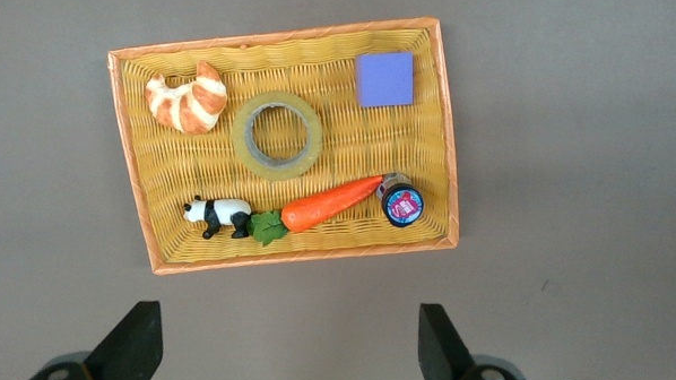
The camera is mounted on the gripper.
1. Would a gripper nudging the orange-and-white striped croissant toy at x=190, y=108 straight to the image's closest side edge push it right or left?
left
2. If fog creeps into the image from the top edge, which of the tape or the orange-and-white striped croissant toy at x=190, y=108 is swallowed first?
the orange-and-white striped croissant toy
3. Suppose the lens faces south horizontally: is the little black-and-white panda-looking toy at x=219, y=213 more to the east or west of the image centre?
east
